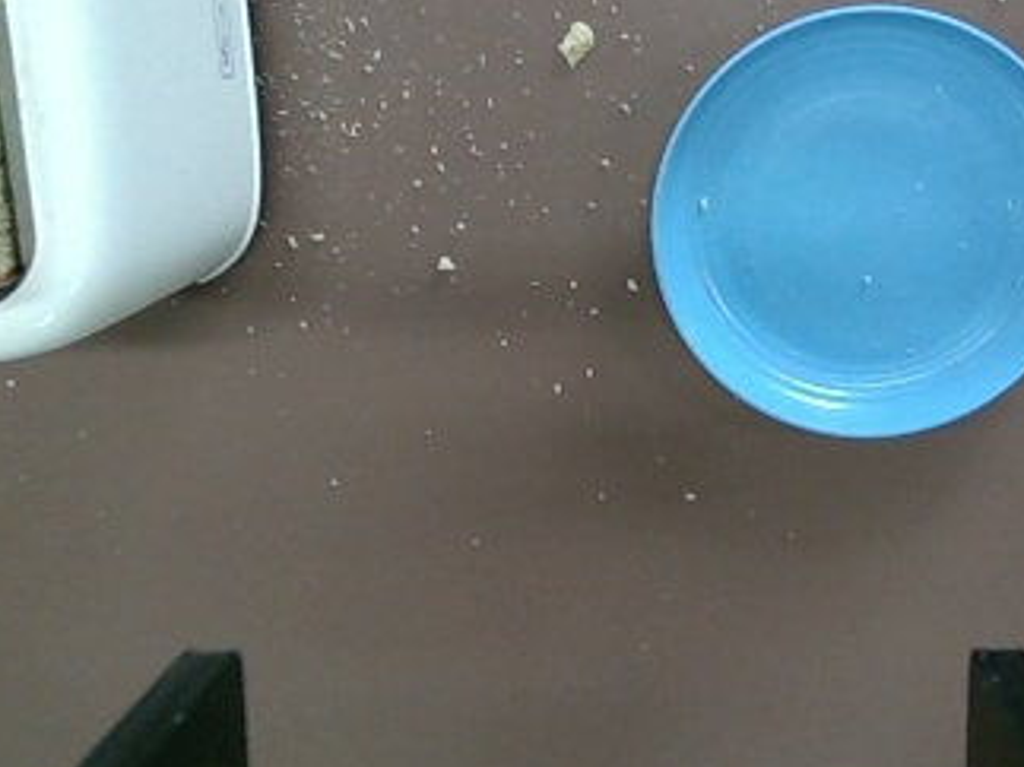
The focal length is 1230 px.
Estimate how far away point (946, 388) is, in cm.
57.4
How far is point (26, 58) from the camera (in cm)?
40.9
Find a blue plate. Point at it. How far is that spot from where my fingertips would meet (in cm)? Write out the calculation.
Where the fingertips would meet: at (612, 678), depth ~ 16.4 cm
Blue plate: at (873, 207), depth ~ 56.8 cm
Forward = object depth - fingertip depth = 56.8 - 16.4 = 40.4 cm
Right of the fingertips ~ 9.5 cm
Down from the fingertips ~ -6.5 cm
Straight-line distance = sqrt(forward**2 + right**2 + down**2) = sqrt(40.4**2 + 9.5**2 + (-6.5)**2) = 42.0 cm
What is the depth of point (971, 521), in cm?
60.1
